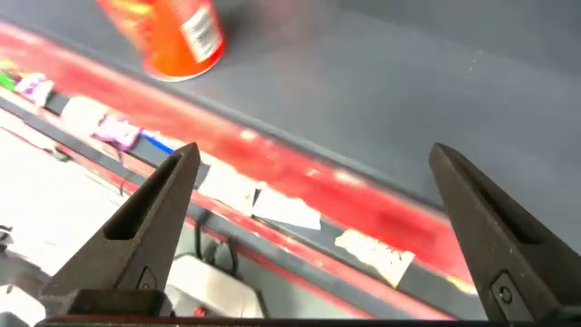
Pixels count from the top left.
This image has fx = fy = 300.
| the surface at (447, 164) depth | 10.9 centimetres. |
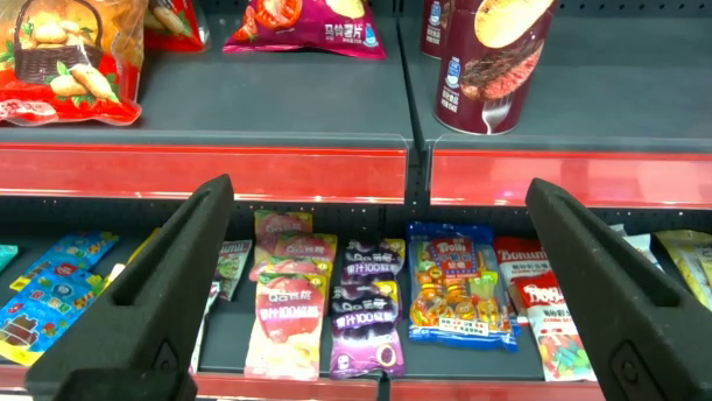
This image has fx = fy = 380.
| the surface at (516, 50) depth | 24.4 centimetres. |
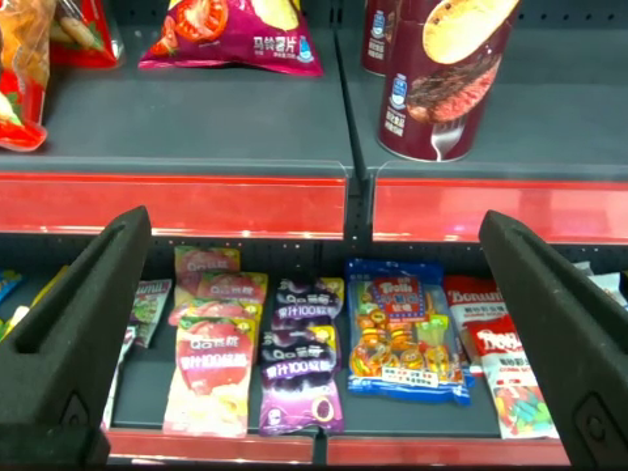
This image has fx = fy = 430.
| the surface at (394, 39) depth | 26.6 centimetres. |
